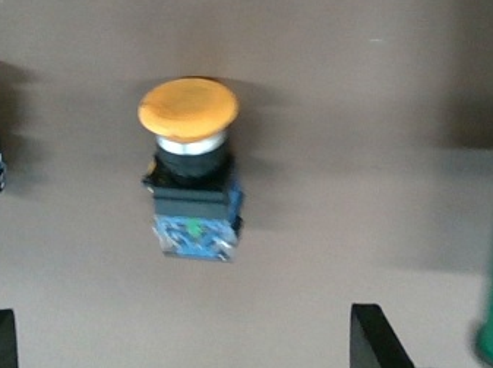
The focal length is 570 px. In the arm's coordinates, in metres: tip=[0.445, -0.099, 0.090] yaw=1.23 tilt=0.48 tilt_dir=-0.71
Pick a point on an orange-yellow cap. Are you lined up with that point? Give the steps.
Orange-yellow cap: pixel (186, 110)
Where the gripper would land: (241, 127)
Error right in the picture ≈ -0.018 m
Error up in the picture ≈ 0.021 m
Picture right, in the arm's axes = (cos(yaw), sin(yaw)) = (cos(1.23), sin(1.23)) = (0.334, 0.942)
Picture up, in the arm's axes = (-sin(yaw), cos(yaw)) = (-0.942, 0.334)
Move = error right * picture right + error up * picture up = -0.018 * (0.334, 0.942) + 0.021 * (-0.942, 0.334) = (-0.026, -0.010) m
New position = tip + move = (0.445, -0.099) + (-0.026, -0.010) = (0.419, -0.109) m
Length of the move = sqrt((-0.026)^2 + (-0.010)^2) = 0.028 m
Lined up (within 0.02 m)? 0.028 >= 0.02, so no
